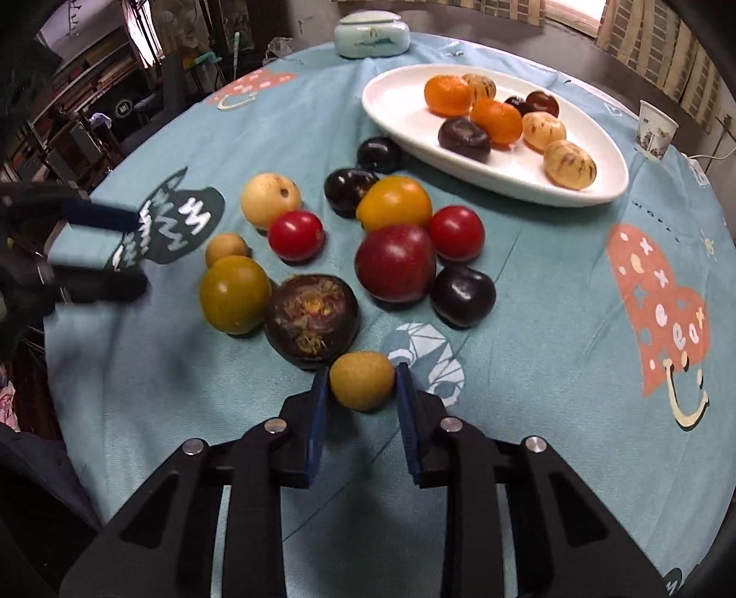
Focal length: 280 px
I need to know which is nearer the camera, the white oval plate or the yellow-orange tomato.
the yellow-orange tomato
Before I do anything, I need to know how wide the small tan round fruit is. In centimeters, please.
2.7cm
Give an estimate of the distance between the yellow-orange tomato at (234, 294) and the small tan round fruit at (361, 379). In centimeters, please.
7.0cm
